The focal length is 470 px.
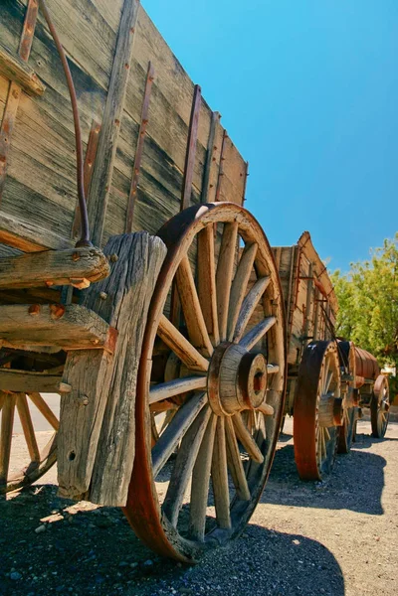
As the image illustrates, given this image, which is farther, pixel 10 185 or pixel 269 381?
pixel 269 381

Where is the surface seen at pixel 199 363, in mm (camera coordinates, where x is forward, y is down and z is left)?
(2518, 346, -3)

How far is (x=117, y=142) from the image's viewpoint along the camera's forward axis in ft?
7.21

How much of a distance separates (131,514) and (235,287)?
62.9 inches

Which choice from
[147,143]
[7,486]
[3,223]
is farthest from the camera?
[7,486]

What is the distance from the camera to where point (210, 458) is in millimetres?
2590

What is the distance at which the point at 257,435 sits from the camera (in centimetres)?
355

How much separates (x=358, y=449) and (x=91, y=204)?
6.78 metres

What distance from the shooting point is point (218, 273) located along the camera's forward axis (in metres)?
2.99

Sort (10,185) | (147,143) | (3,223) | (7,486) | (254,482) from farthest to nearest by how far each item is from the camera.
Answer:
(7,486) > (254,482) > (147,143) > (10,185) > (3,223)

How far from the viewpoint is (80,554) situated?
255cm

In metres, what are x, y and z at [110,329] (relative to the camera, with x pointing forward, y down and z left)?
(1.68, 0.11, 0.31)

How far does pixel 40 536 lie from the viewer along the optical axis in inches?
112

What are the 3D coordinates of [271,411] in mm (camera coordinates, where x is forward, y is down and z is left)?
(3256, 781, -495)

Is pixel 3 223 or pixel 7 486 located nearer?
pixel 3 223

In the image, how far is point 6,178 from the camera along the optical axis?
1.65 m

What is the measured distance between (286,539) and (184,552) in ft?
3.64

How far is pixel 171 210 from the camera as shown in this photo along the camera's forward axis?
2734 mm

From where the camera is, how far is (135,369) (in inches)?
69.3

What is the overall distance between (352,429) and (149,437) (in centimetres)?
661

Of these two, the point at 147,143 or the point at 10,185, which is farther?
the point at 147,143

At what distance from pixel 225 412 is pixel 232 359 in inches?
11.8

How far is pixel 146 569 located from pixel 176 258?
1.46 m
